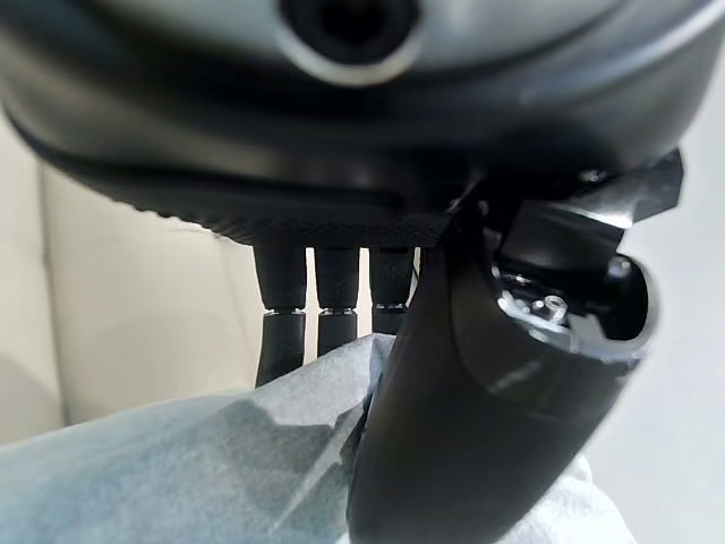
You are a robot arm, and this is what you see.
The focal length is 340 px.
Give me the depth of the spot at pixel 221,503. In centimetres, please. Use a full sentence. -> In camera coordinates, the spot at pixel 221,503 has a depth of 8.4 centimetres.
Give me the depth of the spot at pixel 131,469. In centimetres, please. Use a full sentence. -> In camera coordinates, the spot at pixel 131,469 has a depth of 8.4 centimetres.
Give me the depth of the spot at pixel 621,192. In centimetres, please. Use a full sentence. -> In camera coordinates, the spot at pixel 621,192 has a depth of 6.1 centimetres.
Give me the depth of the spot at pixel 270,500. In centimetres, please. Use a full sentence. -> In camera coordinates, the spot at pixel 270,500 has a depth of 8.6 centimetres.
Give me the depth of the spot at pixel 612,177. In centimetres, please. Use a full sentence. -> In camera coordinates, the spot at pixel 612,177 has a depth of 6.1 centimetres.
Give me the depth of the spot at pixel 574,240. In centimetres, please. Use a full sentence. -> In camera coordinates, the spot at pixel 574,240 has a depth of 6.0 centimetres.
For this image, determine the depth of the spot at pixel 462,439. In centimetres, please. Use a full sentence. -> The z-distance from the camera to the spot at pixel 462,439 is 6.8 centimetres.
